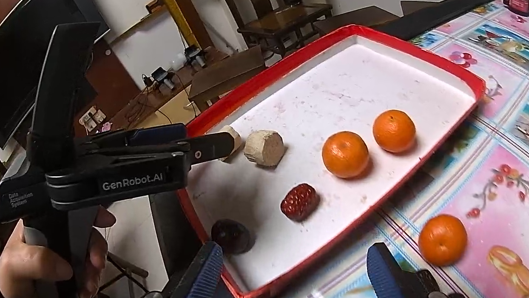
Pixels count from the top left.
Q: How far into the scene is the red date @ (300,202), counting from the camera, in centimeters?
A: The camera is 19.2cm from the red date @ (300,202).
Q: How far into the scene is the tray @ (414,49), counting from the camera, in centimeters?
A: The camera is 25.8cm from the tray @ (414,49).
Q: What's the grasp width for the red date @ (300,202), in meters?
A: Around 0.030m, I'd say.
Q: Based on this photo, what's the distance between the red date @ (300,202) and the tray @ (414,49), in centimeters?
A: I get 22.8cm.
